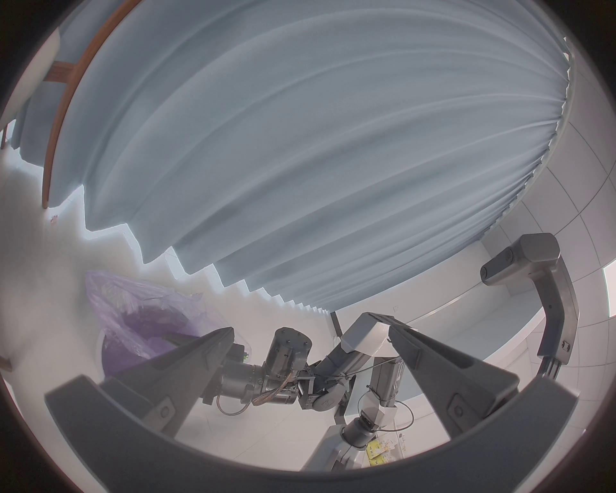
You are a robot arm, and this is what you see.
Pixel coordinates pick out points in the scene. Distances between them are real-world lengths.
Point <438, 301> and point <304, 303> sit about 2.1 metres from each other.
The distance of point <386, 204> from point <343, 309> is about 2.2 metres.
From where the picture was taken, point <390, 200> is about 0.6 metres away.
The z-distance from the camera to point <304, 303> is 1.6 metres.
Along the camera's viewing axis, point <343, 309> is 2.4 metres out.
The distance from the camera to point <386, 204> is 0.6 metres.
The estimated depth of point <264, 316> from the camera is 1.0 metres.
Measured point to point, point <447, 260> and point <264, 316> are 2.8 metres apart.
